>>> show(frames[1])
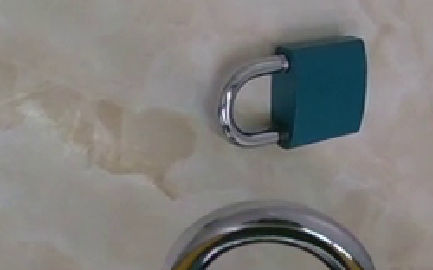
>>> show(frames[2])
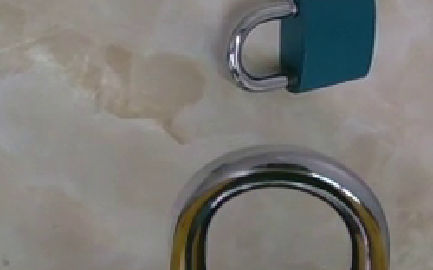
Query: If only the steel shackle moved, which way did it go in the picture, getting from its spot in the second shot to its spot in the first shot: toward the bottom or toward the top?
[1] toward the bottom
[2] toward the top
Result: [1] toward the bottom
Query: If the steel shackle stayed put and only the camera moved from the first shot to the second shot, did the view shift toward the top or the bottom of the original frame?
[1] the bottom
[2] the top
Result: [1] the bottom
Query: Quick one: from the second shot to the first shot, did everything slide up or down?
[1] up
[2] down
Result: [2] down
